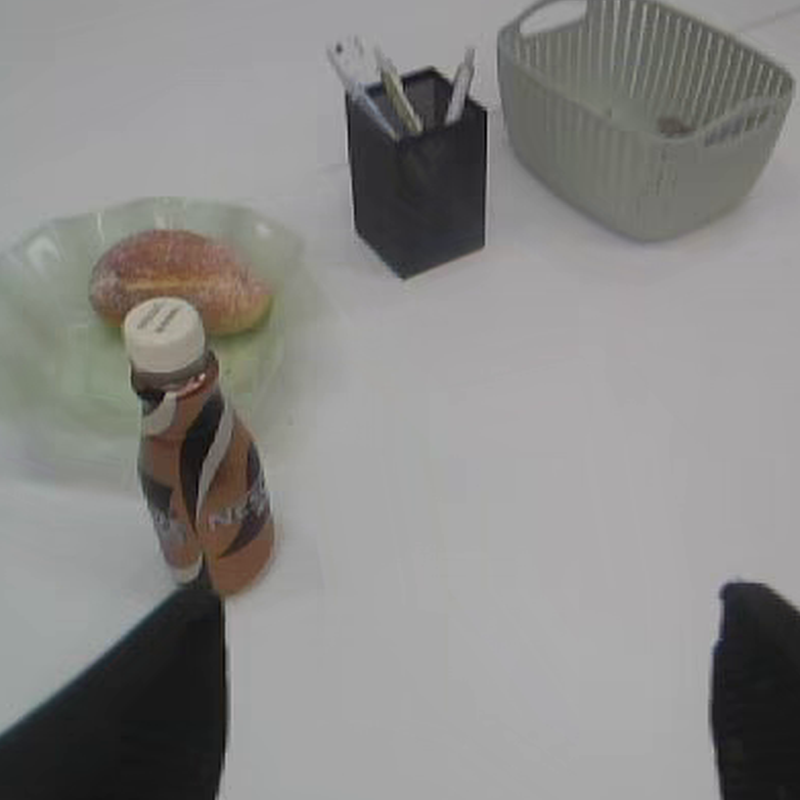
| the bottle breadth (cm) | 5.1 |
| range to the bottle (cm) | 46.0 |
